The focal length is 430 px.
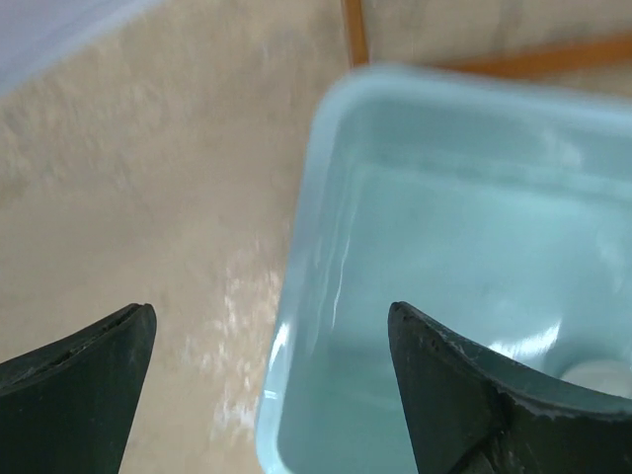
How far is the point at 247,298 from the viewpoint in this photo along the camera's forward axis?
0.35 metres

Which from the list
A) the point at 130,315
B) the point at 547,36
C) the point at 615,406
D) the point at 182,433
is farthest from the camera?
the point at 182,433

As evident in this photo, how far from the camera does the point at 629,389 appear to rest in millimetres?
341

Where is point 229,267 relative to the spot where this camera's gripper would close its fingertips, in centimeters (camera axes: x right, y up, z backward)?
(-5.7, 0.0, -20.6)

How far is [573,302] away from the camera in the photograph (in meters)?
0.34

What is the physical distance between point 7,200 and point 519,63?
432 millimetres

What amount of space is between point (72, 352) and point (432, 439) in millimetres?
88

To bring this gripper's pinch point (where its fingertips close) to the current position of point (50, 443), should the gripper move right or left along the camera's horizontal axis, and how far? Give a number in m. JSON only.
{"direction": "left", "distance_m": 0.037}

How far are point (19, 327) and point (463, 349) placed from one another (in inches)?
15.96

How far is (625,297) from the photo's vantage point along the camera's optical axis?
33.9 centimetres

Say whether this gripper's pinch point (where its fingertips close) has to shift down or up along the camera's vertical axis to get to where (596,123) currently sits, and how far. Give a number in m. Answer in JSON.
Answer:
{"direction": "up", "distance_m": 0.075}

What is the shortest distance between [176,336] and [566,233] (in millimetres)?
326

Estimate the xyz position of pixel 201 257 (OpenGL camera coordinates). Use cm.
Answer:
(-9.6, -1.7, -35.4)

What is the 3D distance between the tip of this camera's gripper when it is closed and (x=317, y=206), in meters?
0.07

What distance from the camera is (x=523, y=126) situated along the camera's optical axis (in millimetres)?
212

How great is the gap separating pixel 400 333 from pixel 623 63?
0.30m

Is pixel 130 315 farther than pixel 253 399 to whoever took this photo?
No

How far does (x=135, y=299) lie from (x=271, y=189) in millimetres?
152

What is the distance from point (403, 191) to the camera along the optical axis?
34.2cm

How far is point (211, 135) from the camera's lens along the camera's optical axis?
34.8cm

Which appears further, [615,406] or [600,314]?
[600,314]

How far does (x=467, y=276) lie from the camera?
0.34 metres

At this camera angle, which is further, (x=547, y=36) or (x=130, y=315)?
(x=547, y=36)

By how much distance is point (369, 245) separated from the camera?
34.4 cm

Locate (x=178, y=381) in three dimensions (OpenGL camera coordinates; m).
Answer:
(-0.120, -0.125, -0.360)

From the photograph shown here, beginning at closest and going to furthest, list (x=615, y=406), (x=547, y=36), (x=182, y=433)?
(x=615, y=406)
(x=547, y=36)
(x=182, y=433)

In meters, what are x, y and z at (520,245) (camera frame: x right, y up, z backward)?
(0.159, -0.007, -0.339)
